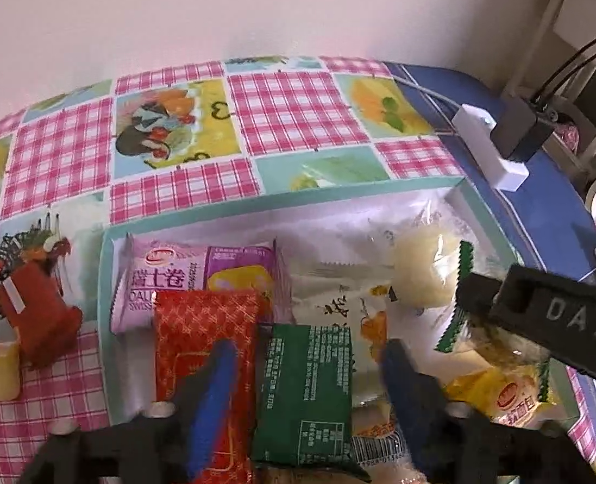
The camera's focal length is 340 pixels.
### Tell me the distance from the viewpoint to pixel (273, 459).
118 millimetres

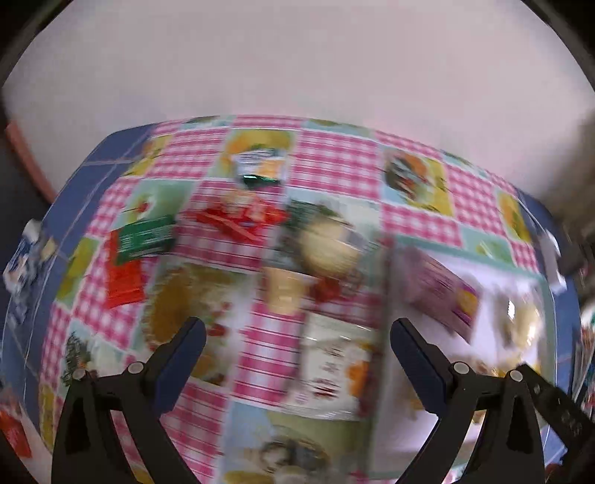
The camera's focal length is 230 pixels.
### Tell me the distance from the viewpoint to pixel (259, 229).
201 millimetres

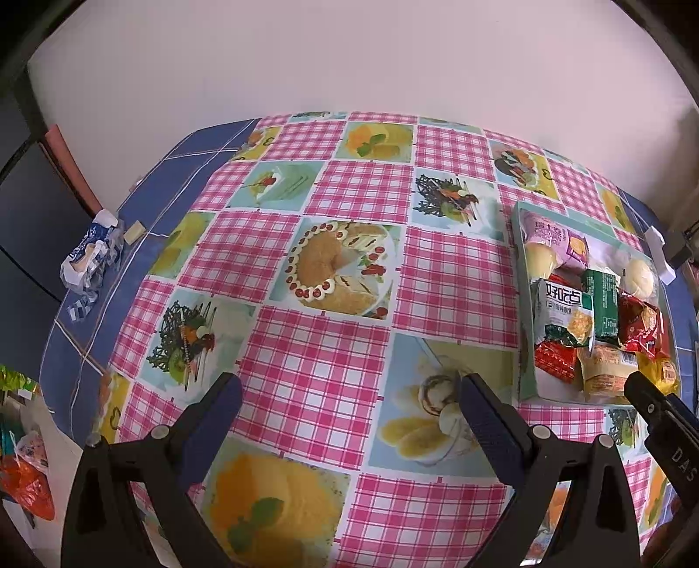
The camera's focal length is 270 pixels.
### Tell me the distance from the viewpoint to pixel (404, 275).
252 millimetres

